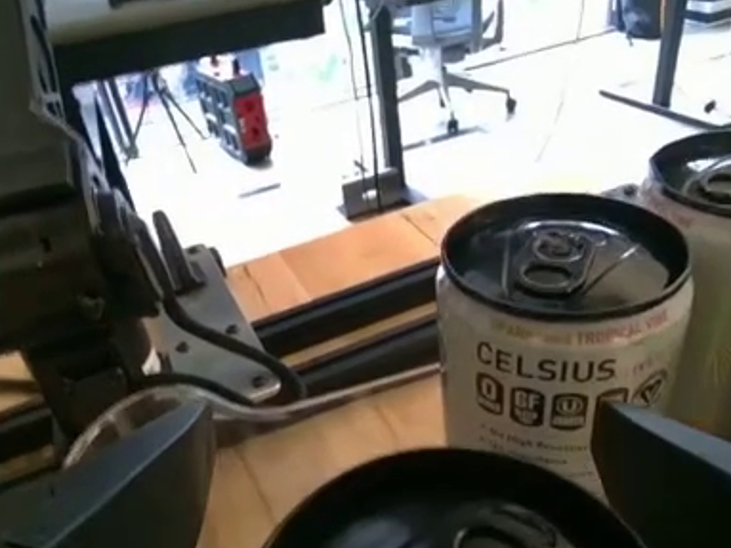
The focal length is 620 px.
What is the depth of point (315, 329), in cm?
39.1
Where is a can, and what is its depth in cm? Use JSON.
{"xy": [563, 289], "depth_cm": 18.4}
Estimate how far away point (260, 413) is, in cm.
32.6
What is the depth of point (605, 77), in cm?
327.1
